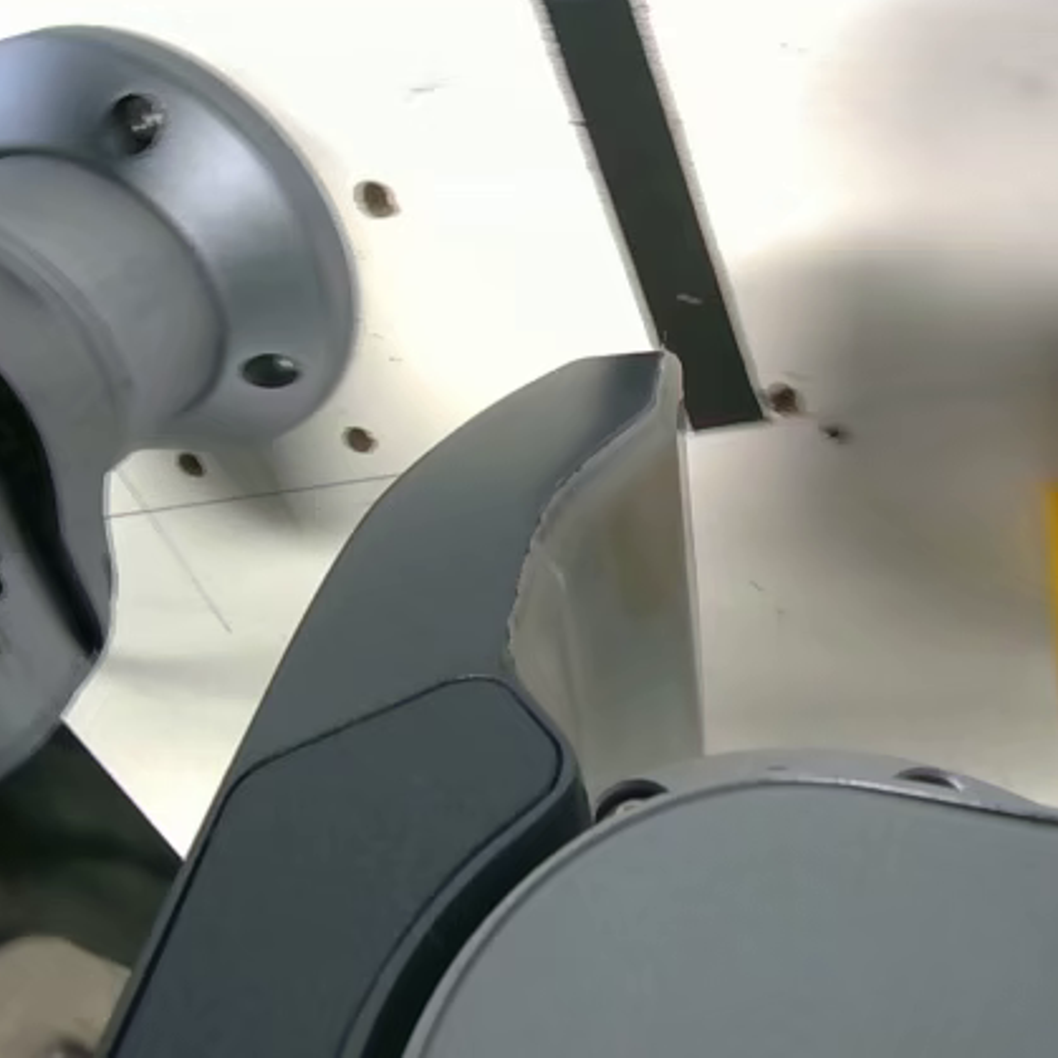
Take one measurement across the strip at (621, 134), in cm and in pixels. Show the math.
True size ≈ 1.7 cm
Edge pixels: (591, 145), (667, 118)
Size in the image = √((667 − 591)² + (145 − 118)²) = 81 px
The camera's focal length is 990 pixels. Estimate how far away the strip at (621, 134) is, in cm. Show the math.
Depth = focal length × true size ÷ size in the image = 990 × 1.7 ÷ 81 = 20.8 cm
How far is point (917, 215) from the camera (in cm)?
20.0
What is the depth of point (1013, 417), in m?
0.221
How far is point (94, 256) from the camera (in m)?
0.196
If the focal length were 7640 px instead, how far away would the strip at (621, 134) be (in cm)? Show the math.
Depth = focal length × true size ÷ size in the image = 7640 × 1.7 ÷ 81 = 160.3 cm
